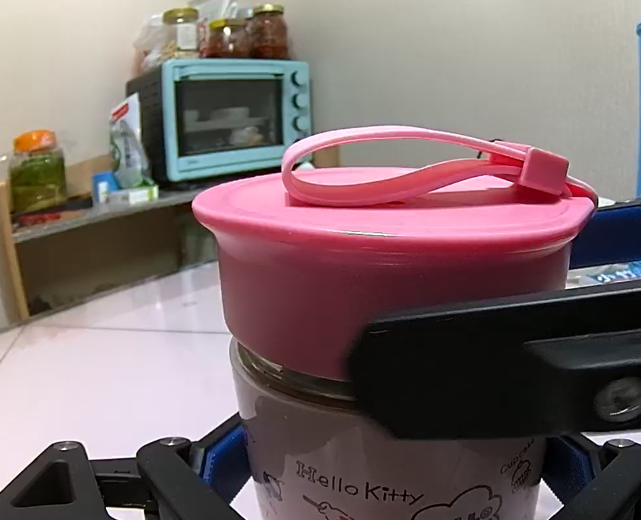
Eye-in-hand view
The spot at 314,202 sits 93 millimetres from the camera.
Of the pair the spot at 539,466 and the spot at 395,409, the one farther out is the spot at 539,466.
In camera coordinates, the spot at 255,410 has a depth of 96 millimetres.
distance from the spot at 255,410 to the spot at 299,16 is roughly 1388 millimetres
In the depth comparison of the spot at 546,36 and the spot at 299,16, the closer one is the spot at 546,36.
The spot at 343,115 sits 1263 millimetres from the camera.
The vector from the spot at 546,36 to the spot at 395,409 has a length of 1026 millimetres.
